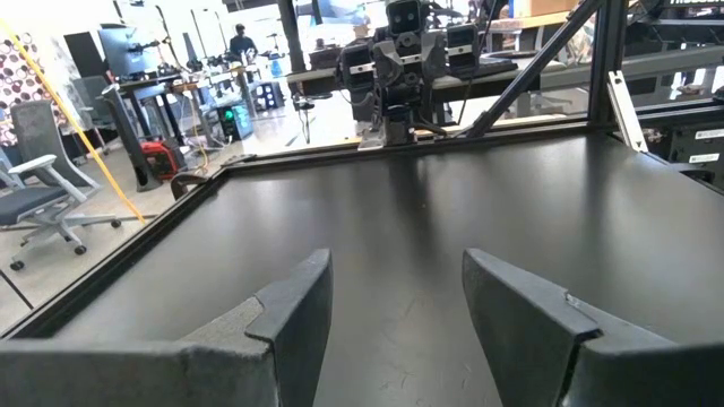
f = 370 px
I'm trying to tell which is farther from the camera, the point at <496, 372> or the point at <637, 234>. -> Between the point at <496, 372> and the point at <637, 234>, the greater distance from the camera belongs to the point at <637, 234>.
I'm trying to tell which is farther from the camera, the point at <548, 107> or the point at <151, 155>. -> Between the point at <548, 107> and the point at <151, 155>, the greater distance from the camera belongs to the point at <151, 155>.
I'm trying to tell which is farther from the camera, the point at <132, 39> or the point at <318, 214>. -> Between the point at <132, 39> and the point at <318, 214>, the greater distance from the camera belongs to the point at <132, 39>.
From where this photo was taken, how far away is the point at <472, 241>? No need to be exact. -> In camera coordinates, the point at <472, 241> has a depth of 40 centimetres.
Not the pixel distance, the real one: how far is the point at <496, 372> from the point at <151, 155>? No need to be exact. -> A straight line from the point at <496, 372> to the point at <151, 155> would be 354 centimetres long.
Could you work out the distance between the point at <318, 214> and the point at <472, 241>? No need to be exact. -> The real-world distance between the point at <318, 214> and the point at <472, 241> is approximately 23 centimetres.
